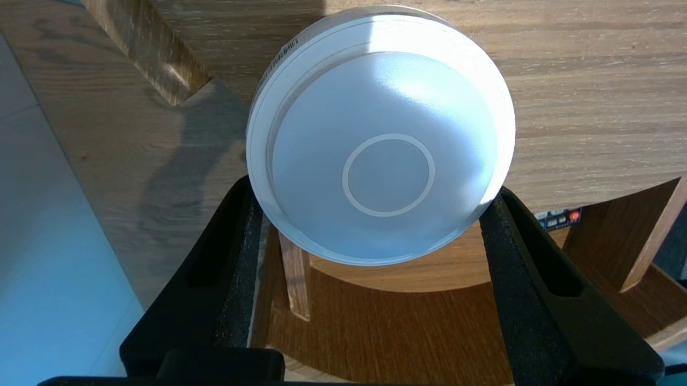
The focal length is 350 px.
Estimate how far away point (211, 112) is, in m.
0.694
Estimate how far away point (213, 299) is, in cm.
7.4
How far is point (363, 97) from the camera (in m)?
0.088
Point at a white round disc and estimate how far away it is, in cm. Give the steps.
Position in the image: (380, 134)
Endpoints: (246, 135), (514, 135)
Apparent size = 514 − 246 = 268 px
Physical size ≈ 7.6 cm
Distance = focal length × physical size ÷ apparent size = 350 × 7.6 ÷ 268 = 9.9 cm
